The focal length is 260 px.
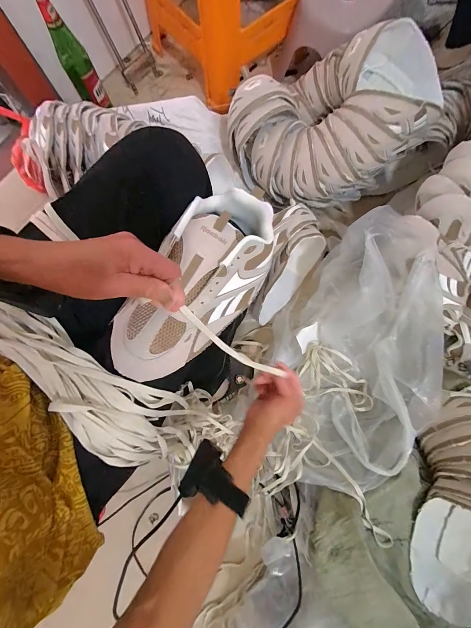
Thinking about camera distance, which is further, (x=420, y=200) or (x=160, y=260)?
(x=420, y=200)

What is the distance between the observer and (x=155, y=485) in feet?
1.94

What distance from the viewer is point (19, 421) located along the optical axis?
0.26 m

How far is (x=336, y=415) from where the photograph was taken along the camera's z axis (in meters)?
0.57

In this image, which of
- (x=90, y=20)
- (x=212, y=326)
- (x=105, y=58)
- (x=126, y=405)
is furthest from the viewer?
(x=105, y=58)

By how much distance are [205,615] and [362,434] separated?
1.648ft

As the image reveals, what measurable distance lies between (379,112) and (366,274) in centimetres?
34.1

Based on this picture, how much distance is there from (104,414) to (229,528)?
0.18m

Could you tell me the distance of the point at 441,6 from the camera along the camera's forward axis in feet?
2.53

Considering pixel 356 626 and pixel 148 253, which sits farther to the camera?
pixel 356 626

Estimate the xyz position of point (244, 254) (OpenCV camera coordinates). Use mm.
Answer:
(10, -68, 301)

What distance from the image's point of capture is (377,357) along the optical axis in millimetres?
520

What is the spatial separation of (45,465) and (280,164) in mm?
649

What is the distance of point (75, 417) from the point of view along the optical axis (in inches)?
10.58

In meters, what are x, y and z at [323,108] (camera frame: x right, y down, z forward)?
(0.212, -0.494, 0.631)

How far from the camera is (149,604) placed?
0.24 m

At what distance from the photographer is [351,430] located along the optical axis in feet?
1.81

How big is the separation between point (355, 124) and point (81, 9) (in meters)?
0.71

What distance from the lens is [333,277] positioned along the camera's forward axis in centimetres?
53.9

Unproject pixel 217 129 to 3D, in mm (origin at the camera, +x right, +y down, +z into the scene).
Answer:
(-45, -458, 649)

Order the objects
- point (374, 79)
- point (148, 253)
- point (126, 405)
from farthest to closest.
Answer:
point (374, 79) → point (126, 405) → point (148, 253)

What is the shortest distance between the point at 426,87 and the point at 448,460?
782 millimetres

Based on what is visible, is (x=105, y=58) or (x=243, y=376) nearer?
(x=243, y=376)
